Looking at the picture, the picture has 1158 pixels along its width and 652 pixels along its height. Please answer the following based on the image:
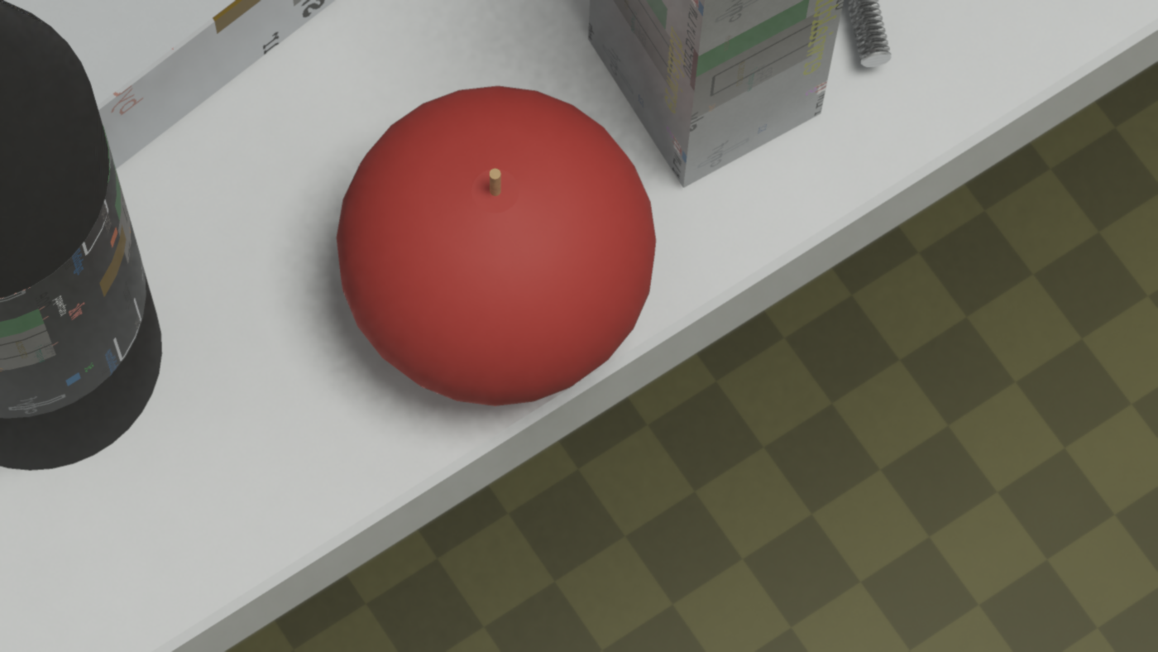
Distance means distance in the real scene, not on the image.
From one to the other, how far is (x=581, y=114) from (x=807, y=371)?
69.0cm

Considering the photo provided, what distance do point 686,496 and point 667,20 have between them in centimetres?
69.2

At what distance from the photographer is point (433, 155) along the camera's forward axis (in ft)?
2.610

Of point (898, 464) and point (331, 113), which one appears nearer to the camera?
point (331, 113)

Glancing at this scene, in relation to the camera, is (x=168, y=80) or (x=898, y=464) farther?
(x=898, y=464)

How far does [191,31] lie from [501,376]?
116mm

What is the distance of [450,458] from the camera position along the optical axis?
2.756 feet

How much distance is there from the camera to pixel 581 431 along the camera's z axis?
1484mm

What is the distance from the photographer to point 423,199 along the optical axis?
791 mm

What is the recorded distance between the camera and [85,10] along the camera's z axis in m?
0.836

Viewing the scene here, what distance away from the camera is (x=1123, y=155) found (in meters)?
1.530

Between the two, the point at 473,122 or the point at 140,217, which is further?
the point at 140,217

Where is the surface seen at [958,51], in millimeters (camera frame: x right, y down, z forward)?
(95, -68, 878)

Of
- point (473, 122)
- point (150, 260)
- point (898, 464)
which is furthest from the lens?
point (898, 464)

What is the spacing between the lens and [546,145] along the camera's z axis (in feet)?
2.613

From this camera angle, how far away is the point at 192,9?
837mm

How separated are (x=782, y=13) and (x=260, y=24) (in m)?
0.139

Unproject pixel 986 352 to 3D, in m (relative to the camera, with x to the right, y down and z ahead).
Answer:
(0.174, 0.011, 1.499)

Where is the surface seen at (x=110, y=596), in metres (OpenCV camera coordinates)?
(-0.110, 0.064, 0.827)

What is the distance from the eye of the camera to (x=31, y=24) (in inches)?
27.82

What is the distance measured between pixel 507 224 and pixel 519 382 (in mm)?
39

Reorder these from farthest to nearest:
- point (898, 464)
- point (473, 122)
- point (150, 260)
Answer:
point (898, 464), point (150, 260), point (473, 122)

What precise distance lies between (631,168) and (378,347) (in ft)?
0.235
